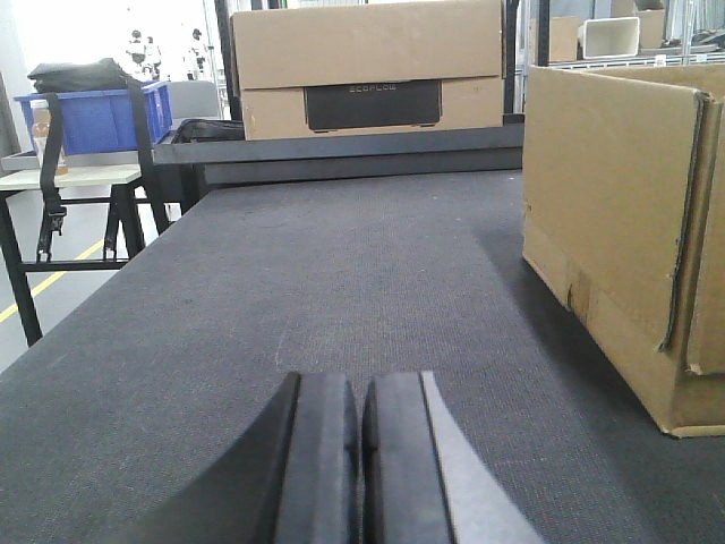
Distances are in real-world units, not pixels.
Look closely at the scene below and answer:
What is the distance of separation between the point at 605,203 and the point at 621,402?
0.135 metres

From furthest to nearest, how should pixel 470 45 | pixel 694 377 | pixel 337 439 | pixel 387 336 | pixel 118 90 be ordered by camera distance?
pixel 118 90 → pixel 470 45 → pixel 387 336 → pixel 694 377 → pixel 337 439

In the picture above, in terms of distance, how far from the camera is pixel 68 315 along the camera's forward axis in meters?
0.562

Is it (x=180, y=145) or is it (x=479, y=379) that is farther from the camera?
(x=180, y=145)

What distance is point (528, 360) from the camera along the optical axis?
43.1 centimetres

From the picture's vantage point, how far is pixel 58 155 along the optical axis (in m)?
1.346

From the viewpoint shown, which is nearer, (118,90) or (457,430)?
(457,430)

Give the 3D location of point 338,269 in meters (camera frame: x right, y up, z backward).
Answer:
(-0.013, -0.025, -0.631)

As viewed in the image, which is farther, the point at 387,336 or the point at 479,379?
the point at 387,336

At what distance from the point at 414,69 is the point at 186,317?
2.051 ft

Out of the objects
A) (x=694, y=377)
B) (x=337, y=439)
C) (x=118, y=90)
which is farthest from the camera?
(x=118, y=90)

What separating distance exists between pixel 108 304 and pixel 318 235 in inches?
10.92

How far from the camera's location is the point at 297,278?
61.4cm

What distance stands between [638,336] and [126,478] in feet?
1.089

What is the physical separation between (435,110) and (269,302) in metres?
0.572

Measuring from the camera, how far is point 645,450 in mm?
335

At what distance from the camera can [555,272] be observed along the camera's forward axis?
513 millimetres

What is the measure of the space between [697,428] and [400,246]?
1.287 ft

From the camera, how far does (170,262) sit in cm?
68.8

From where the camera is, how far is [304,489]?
0.234 feet

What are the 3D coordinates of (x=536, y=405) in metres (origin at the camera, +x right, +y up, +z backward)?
(0.126, -0.107, -0.381)

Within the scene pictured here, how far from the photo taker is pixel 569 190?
18.02 inches

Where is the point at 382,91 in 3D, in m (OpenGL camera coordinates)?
(0.057, 0.272, -0.976)
